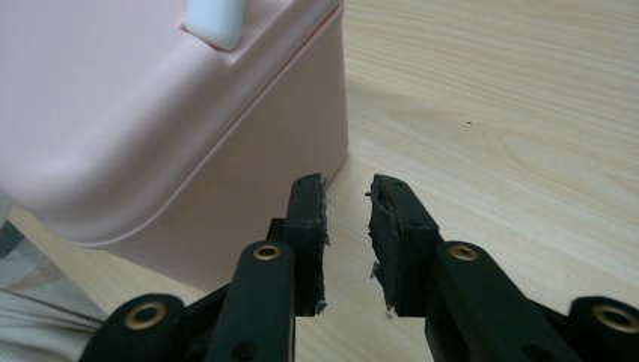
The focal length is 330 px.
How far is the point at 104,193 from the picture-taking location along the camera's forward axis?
0.098 m

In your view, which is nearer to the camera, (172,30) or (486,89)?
(172,30)

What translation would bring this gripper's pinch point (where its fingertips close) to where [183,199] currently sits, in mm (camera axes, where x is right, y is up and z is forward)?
(-57, 0, 3)

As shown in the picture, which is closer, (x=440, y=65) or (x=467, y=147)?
(x=467, y=147)

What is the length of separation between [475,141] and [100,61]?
240 mm

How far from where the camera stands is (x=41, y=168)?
3.72 inches

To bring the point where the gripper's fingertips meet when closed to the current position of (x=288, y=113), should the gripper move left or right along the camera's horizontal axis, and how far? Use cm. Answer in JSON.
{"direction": "left", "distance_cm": 2.3}

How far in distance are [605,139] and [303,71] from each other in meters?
0.236

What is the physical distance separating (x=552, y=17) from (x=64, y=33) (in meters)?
0.380

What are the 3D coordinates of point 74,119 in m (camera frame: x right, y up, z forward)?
(-0.075, 0.019, 0.100)

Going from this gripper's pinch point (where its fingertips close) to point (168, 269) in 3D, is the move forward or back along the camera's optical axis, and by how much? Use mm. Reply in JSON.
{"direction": "forward", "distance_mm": 27}

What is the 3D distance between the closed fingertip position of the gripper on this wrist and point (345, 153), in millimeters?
138

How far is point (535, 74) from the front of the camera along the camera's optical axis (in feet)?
0.905

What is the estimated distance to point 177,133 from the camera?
106 mm

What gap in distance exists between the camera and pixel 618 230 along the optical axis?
0.205 m

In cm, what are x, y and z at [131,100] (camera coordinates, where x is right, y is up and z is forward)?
(-5.7, 2.5, 10.0)

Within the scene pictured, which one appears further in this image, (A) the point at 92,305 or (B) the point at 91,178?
(A) the point at 92,305

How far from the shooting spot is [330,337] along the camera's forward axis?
7.70 inches

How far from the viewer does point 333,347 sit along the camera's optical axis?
0.192m

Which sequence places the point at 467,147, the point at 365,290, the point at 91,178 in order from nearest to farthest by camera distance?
the point at 91,178
the point at 365,290
the point at 467,147

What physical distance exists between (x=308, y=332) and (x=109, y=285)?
14.6 cm

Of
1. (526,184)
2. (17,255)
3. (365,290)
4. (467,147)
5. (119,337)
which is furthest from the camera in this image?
(17,255)

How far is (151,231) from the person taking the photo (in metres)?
0.111

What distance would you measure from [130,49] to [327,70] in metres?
0.086

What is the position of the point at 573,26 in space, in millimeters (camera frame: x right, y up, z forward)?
(233, 141, 298)

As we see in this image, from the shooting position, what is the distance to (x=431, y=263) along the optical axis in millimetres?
76

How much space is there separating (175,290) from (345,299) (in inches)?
4.49
